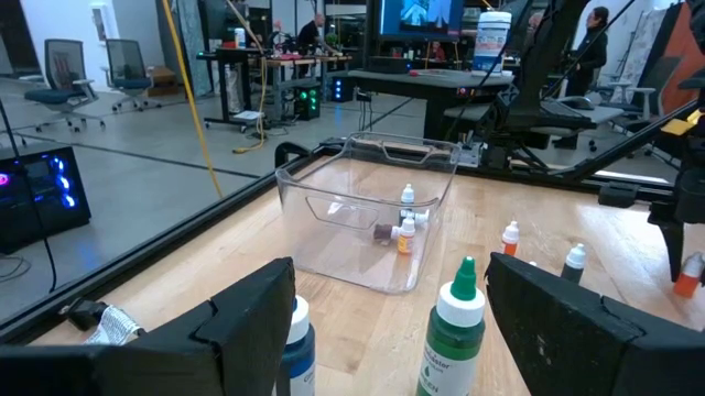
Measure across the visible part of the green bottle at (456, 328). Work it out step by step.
Physical size ≈ 3.3 cm
Opposite edges: (428, 323), (483, 333)
Size in pixels = √((483 − 428)² + (333 − 323)²) = 56 px
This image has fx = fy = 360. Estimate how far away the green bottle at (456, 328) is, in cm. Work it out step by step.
Distance = focal length × physical size ÷ size in pixels = 360 × 3.3 ÷ 56 = 21.2 cm
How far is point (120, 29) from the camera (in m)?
4.088
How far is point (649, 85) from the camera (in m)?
3.394
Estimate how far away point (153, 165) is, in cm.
292.3
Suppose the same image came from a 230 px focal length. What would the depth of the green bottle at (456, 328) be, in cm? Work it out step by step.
Distance = focal length × physical size ÷ size in pixels = 230 × 3.3 ÷ 56 = 13.6 cm
